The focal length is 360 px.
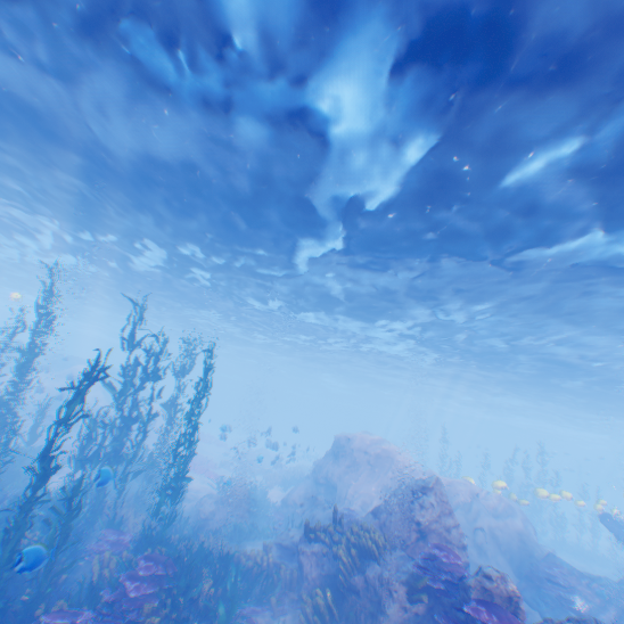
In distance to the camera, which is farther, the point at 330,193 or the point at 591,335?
the point at 591,335

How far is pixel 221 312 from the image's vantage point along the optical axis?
3185 centimetres

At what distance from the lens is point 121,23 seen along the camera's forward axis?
8.26m

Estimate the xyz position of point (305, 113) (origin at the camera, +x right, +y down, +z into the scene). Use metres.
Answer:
(-0.12, -4.86, 9.19)

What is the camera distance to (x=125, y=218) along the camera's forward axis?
58.5ft

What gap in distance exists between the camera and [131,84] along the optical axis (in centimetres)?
983

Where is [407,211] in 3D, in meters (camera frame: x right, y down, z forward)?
(3.14, -3.26, 11.85)

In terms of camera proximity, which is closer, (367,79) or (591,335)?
(367,79)

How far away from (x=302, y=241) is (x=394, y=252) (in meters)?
3.93

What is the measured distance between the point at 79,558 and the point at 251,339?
1209 inches

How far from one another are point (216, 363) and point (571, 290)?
2855 inches

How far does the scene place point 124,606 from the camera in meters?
8.26

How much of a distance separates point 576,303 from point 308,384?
65303 millimetres

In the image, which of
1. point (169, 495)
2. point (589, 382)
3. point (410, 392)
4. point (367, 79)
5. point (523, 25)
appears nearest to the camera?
point (523, 25)

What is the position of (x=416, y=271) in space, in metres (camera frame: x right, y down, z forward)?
(4.59, -1.74, 15.72)

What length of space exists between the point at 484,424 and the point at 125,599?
261 ft

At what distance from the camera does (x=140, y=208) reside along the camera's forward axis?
16523 mm

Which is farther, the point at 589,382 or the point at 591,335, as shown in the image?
the point at 589,382

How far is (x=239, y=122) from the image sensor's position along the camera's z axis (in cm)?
1007

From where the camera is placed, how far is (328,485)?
20494mm

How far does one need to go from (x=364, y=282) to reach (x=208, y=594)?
13.6 meters

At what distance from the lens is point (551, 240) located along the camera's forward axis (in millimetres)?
11370

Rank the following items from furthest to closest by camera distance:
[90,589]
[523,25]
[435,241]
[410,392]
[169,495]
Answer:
[410,392], [435,241], [169,495], [90,589], [523,25]
